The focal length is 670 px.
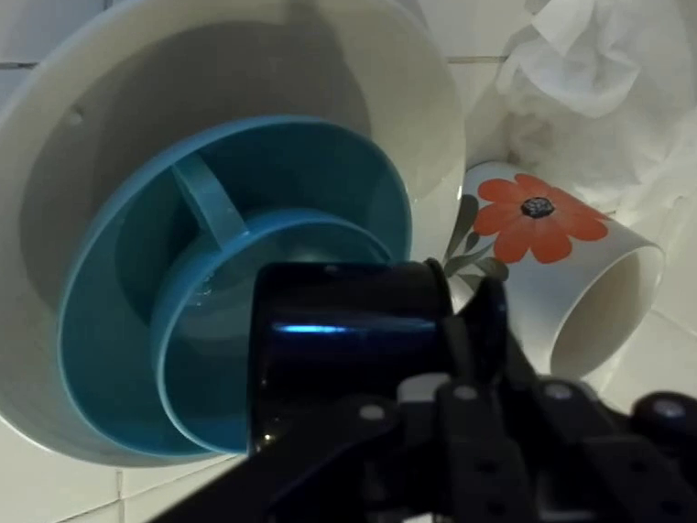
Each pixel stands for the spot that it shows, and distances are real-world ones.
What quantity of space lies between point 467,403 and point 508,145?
274 millimetres

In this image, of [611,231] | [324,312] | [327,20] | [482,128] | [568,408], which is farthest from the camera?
[482,128]

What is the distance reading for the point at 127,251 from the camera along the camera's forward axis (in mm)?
240

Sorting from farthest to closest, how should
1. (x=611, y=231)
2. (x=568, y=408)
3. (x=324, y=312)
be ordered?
(x=611, y=231) → (x=324, y=312) → (x=568, y=408)

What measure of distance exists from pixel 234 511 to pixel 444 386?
0.050 meters

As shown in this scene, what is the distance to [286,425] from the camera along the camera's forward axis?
0.163 meters

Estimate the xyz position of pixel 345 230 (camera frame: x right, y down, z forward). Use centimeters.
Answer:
(-0.1, -1.1, 24.3)

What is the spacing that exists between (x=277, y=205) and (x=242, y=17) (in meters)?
0.069

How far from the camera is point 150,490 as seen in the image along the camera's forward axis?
13.91 inches

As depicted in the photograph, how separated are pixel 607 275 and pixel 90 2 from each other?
0.265m

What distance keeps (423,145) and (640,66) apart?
12.5 centimetres

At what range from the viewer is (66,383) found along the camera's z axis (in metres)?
0.214

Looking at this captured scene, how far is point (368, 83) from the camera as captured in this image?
27.3 cm

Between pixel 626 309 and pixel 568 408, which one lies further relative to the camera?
pixel 626 309

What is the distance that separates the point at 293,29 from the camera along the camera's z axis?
239 millimetres

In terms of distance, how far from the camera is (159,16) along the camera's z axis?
20.2 centimetres

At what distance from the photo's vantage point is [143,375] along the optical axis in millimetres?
256

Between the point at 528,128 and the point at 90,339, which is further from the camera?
the point at 528,128

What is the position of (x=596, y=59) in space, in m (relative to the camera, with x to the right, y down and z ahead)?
(0.121, -0.098, 0.329)

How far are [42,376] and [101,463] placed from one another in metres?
0.051

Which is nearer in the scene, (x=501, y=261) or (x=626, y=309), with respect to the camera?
(x=501, y=261)

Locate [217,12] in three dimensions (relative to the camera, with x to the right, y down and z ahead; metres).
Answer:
(-0.042, -0.079, 0.216)

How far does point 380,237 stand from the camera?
0.917 ft
